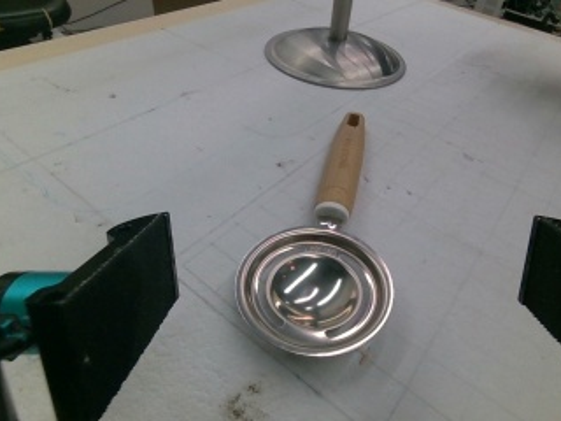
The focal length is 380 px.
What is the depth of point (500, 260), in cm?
21.9
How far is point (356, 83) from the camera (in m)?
0.35
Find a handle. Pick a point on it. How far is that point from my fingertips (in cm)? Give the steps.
Where the fingertips would meet: pixel (342, 235), depth ≈ 11.4 cm
Handle: pixel (339, 181), depth ≈ 22.2 cm
Ahead = object depth − fingertip depth = 22.2 − 11.4 = 10.8 cm
Right of the fingertips ≈ 0.7 cm
Down from the fingertips ≈ -2.4 cm
Straight-line distance = √(ahead² + right² + down²) = √(10.8² + 0.7² + (-2.4)²) = 11.1 cm
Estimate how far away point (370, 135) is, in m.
0.30
